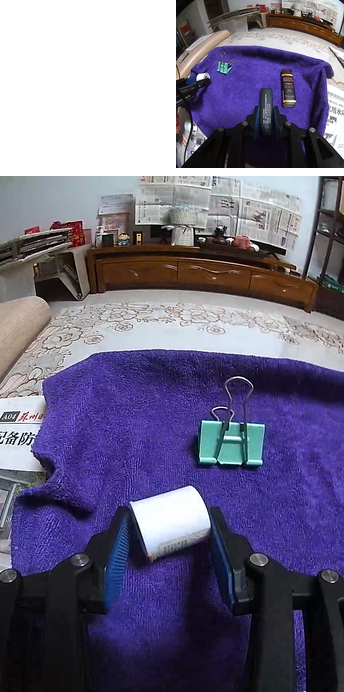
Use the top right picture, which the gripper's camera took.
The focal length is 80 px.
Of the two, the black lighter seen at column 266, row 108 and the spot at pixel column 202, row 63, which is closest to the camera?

Going with the black lighter seen at column 266, row 108.

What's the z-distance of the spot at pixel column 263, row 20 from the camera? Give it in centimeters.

Around 141.8 cm.

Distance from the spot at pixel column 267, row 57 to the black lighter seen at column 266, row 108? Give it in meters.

About 0.123 m apart.

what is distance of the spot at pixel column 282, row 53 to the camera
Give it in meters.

It's roughly 0.163 m from the lens.

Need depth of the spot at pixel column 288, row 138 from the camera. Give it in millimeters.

I'd say 54 mm.

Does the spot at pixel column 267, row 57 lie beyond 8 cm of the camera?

yes

